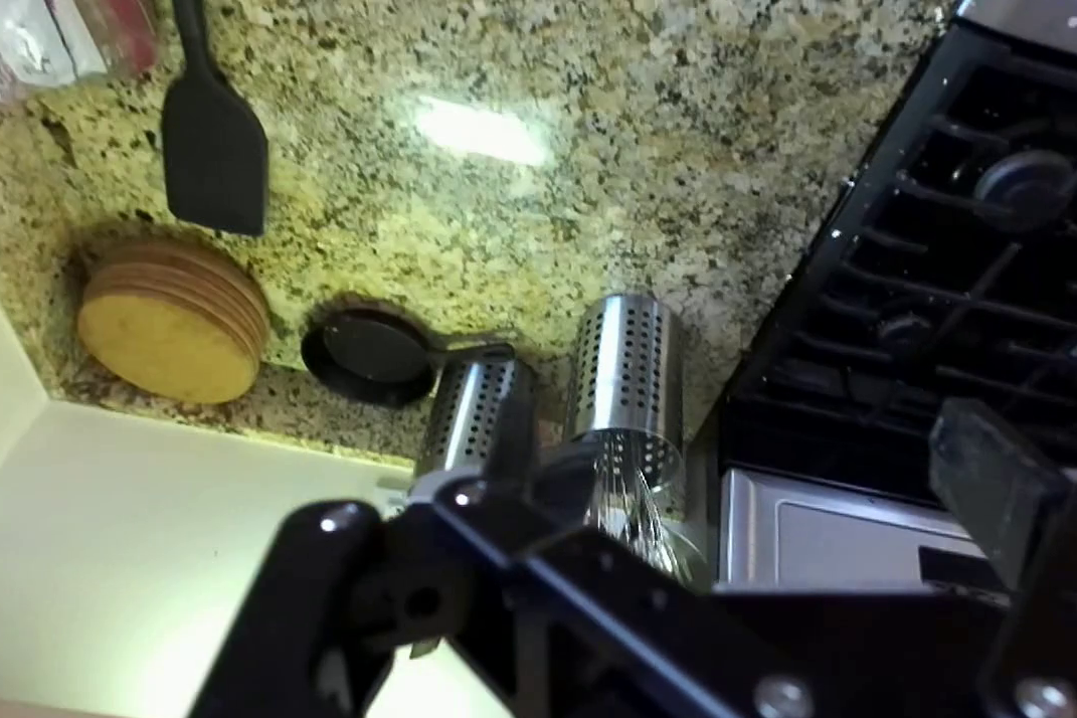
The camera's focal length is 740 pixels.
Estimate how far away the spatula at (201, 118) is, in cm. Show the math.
Physical size ≈ 8.9 cm
Endpoints: (162, 118), (256, 118)
Size in pixels = 256 - 162 = 94 px
Distance = focal length · physical size / size in pixels = 740 · 8.9 / 94 = 70.1 cm
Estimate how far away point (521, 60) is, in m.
0.615
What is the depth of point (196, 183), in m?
0.726
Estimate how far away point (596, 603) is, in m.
0.085
